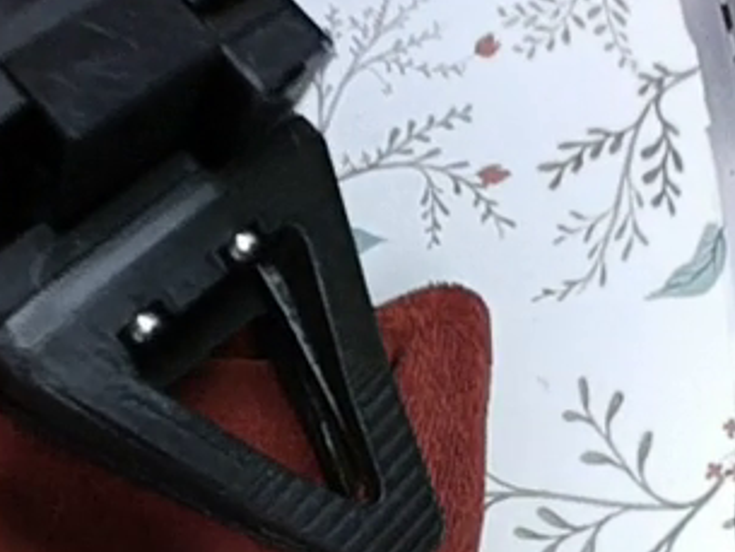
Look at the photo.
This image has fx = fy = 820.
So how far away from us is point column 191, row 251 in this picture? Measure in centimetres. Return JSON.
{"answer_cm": 12.2}

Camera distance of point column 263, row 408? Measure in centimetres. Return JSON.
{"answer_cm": 16.2}

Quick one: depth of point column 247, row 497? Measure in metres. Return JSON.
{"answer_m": 0.123}

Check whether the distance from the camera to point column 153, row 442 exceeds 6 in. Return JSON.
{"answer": false}

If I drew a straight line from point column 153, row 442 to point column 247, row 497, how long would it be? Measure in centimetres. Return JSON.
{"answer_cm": 1.8}

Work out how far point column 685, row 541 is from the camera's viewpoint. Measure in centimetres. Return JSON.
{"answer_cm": 15.8}

